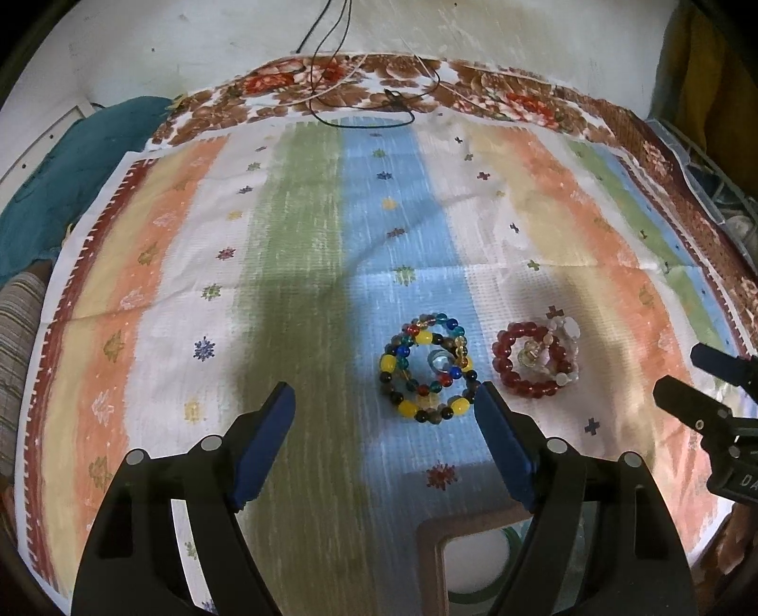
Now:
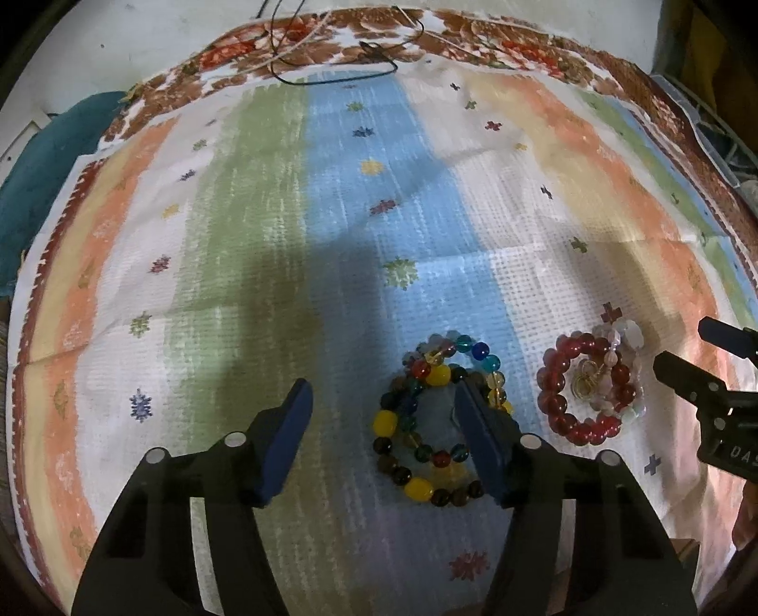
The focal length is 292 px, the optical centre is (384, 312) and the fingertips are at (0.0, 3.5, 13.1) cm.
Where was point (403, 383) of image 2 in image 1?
[401, 340]
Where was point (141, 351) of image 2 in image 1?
[211, 310]
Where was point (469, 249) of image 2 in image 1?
[450, 264]
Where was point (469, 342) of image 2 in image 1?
[445, 318]
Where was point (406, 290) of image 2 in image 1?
[407, 286]
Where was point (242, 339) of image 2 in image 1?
[294, 308]
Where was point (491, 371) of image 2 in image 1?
[457, 336]
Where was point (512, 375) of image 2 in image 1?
[473, 343]
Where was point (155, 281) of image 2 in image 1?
[222, 264]
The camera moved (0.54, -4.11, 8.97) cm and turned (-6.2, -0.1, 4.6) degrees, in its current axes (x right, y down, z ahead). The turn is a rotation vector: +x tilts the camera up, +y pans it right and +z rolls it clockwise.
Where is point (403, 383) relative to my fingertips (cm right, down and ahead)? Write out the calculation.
Match in image 1: (401, 340)
Lens distortion: small
Corrected for the turn = (401, 340) rotated by (6.2, 0.1, -4.6) degrees = (402, 307)
Disparity in y = 307 − 383 = -76 px
Pixels from centre = 307 − 312 = -5 px
Depth = (focal length × move down − pixels from centre × move ahead) / disparity = (292 × (-4.11) − (-5) × 8.97) / (-76) = (-1200.12 − (-44.85)) / (-76) = -1155.27 / (-76) = 15.2 cm
Right of the camera = (x − centre x) × depth / focal length = (403 − 384) × 15.2 / 292 = 1.0 cm
Down from the camera = (y − centre y) × depth / focal length = (383 − 312) × 15.2 / 292 = 3.7 cm
Offset = (right, down, depth) − fingertips = (1.0, 3.7, 15.2) − (0.0, 3.5, 13.1) = (1.0, 0.2, 2.1) cm
Would closing now pinch that exact spot? no
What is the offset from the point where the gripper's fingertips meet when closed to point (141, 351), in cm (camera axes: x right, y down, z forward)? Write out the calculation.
Match in image 1: (211, 310)
Lens distortion: too large to triangulate
Depth ≈ 15.0 cm
Right of the camera ≈ -16.9 cm
Down from the camera ≈ 2.7 cm
Offset = (right, down, depth) − fingertips = (-16.9, 2.7, 15.0) − (0.0, 3.5, 13.1) = (-16.9, -0.8, 1.9) cm
Would closing now pinch that exact spot? no
